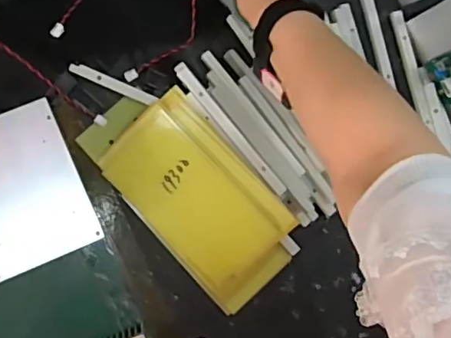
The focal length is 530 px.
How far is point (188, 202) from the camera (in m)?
0.595
